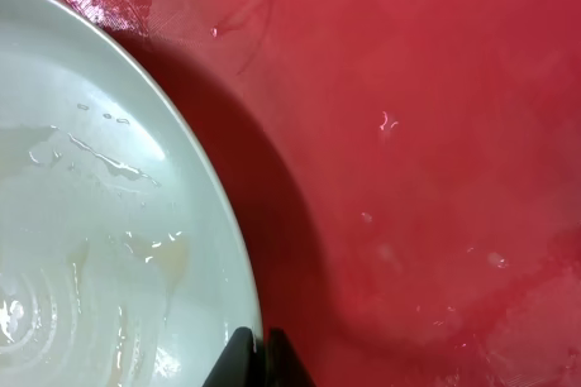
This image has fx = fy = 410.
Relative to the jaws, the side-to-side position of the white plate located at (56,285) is 5.9 centimeters to the left.
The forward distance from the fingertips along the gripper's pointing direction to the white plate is 2.5 centimeters.
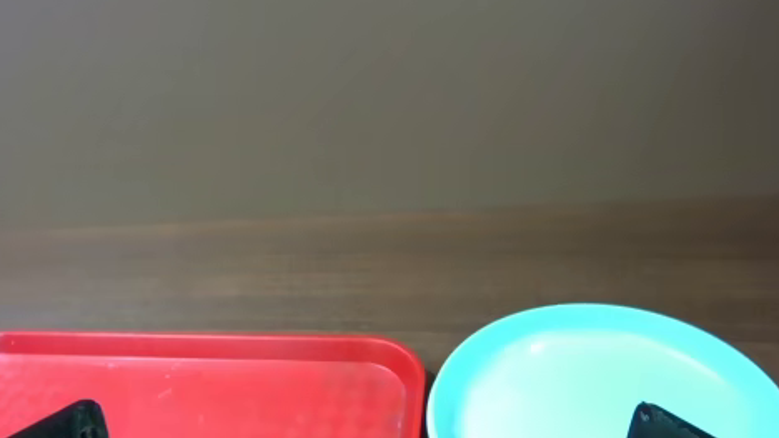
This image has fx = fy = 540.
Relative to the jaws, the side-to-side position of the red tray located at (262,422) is 6.9 centimeters to the left.
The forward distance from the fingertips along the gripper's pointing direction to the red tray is 19.5 centimeters.
